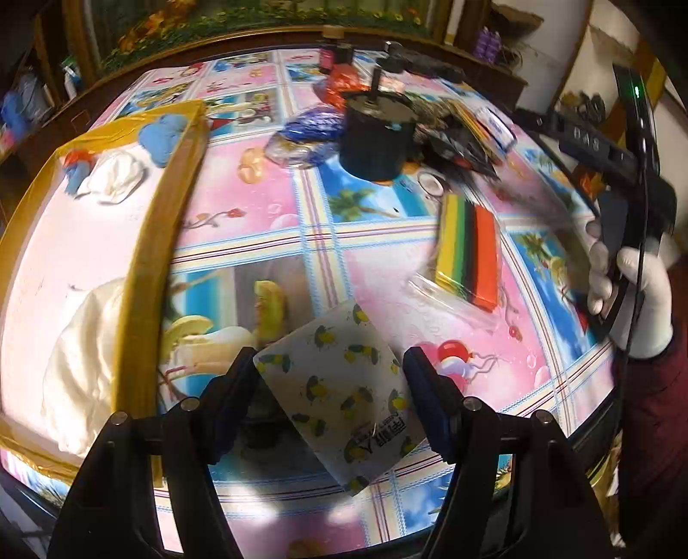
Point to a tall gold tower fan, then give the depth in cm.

I don't see any tall gold tower fan in this image.

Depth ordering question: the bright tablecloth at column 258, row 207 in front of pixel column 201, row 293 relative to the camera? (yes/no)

no

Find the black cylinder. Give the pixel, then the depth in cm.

column 374, row 138, 15.8 centimeters

